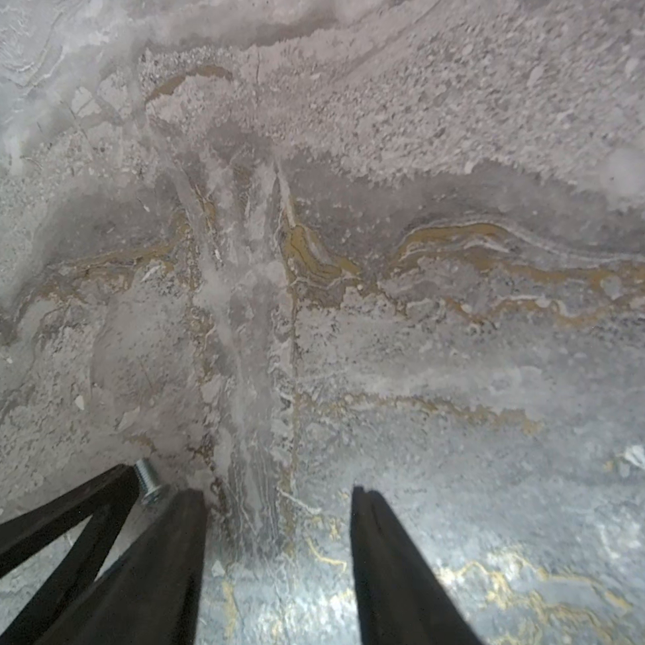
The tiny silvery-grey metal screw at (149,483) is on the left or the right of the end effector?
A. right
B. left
B. left
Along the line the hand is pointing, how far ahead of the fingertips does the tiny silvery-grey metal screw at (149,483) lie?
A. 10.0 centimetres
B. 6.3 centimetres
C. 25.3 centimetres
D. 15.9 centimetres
B. 6.3 centimetres
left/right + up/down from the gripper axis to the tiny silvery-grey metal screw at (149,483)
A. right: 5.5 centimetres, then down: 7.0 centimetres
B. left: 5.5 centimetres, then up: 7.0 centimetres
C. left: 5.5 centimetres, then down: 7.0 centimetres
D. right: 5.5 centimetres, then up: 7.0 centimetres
C. left: 5.5 centimetres, then down: 7.0 centimetres
